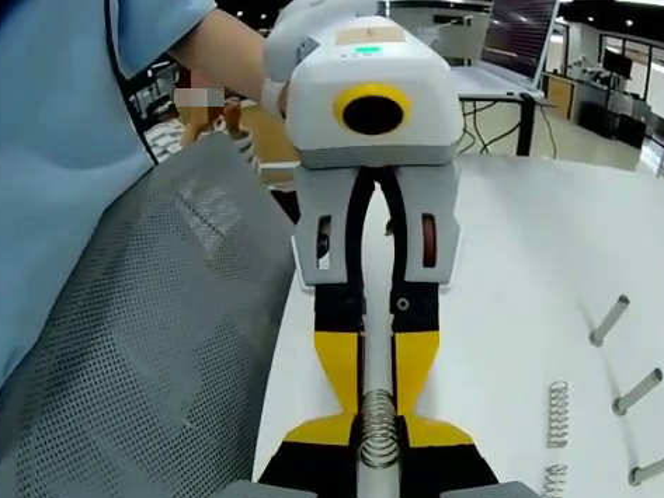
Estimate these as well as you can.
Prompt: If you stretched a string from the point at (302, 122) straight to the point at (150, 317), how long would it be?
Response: 17.7 cm

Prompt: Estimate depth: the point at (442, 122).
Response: 10.3 cm

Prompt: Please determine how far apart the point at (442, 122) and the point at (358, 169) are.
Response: 5.1 cm

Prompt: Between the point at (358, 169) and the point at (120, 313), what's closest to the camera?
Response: the point at (358, 169)

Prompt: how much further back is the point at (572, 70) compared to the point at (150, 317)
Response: 283.5 cm

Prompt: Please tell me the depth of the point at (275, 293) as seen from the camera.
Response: 31.2 cm

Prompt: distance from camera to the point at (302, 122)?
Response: 11.4 cm

